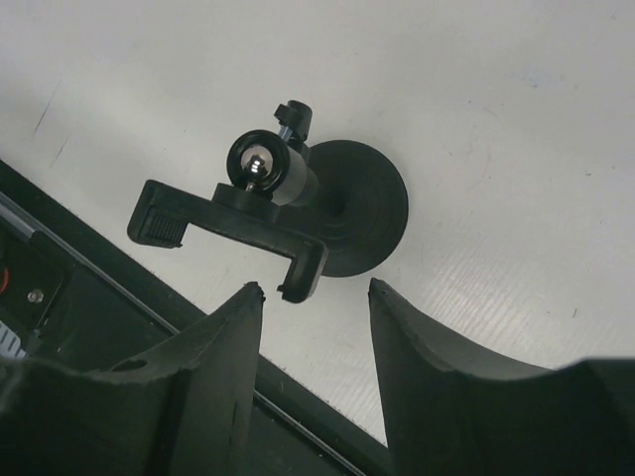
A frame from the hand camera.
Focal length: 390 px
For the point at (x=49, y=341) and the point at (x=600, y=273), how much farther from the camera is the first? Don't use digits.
four inches
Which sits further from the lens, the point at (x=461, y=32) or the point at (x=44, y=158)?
the point at (x=44, y=158)
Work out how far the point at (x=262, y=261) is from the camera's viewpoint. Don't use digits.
thirteen inches
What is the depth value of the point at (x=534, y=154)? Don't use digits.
eleven inches
